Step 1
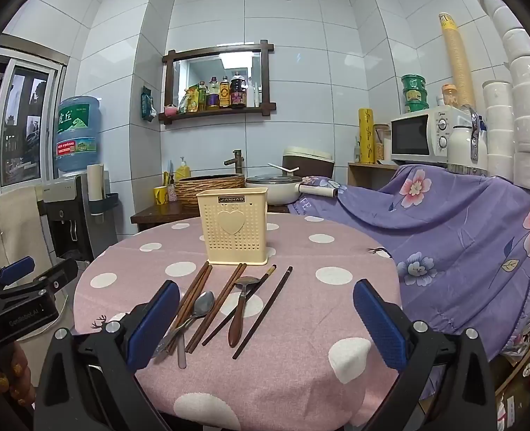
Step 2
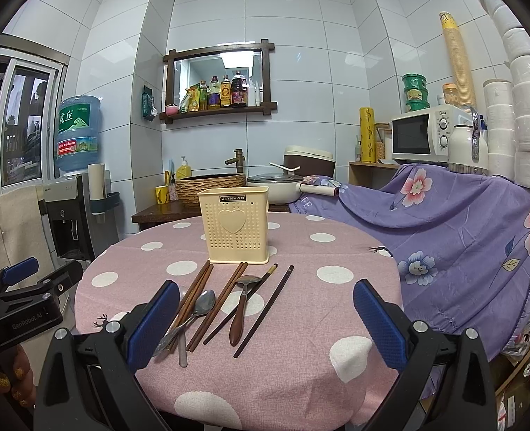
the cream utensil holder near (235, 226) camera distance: 43.0 centimeters
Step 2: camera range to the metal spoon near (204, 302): 30.4 centimeters
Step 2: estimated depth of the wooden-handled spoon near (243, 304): 29.9 centimeters
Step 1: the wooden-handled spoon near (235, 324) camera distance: 25.6 centimeters
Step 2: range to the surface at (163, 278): 38.8 centimeters
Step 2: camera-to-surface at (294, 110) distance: 129.5 centimeters
